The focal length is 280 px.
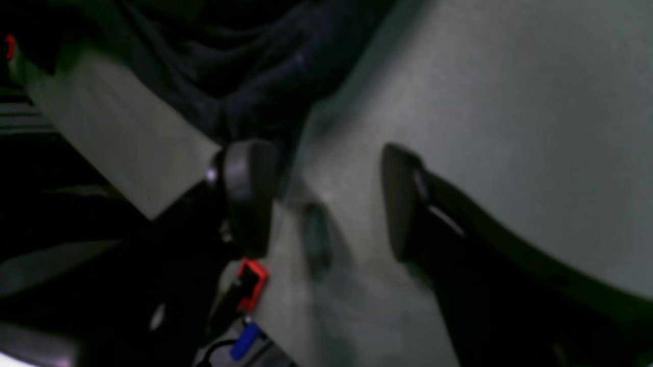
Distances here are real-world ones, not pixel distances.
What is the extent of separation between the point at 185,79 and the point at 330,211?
4.11 inches

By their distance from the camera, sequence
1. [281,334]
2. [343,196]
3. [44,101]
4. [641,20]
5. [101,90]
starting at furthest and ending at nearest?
[44,101], [101,90], [281,334], [343,196], [641,20]

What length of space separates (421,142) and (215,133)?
10.3cm

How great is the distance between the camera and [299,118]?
0.13 metres

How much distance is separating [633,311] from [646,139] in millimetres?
63

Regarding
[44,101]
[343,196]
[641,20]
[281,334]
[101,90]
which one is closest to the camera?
[641,20]

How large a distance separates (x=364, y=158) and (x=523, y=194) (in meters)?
0.06

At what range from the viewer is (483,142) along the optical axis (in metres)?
0.10

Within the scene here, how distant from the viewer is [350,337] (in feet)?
0.46

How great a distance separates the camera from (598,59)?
8.0cm

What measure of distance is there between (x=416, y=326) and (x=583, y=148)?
3.60 inches

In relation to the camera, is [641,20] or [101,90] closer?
[641,20]

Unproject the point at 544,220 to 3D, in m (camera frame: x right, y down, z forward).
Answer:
(0.073, 0.012, 0.093)

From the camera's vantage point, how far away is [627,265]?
0.09 m

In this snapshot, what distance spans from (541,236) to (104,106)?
0.981ft

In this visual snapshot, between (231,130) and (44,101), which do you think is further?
(44,101)

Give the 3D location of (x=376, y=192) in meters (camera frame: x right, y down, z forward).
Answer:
(0.021, 0.004, 0.121)

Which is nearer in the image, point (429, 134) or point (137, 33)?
point (429, 134)

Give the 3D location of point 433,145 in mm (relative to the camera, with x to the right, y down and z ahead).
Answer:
(41, -15, 106)

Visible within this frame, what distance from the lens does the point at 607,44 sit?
0.08m

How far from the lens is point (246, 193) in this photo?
0.08 metres

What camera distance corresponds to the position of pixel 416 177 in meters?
0.08

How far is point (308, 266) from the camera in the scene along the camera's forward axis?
14.6cm
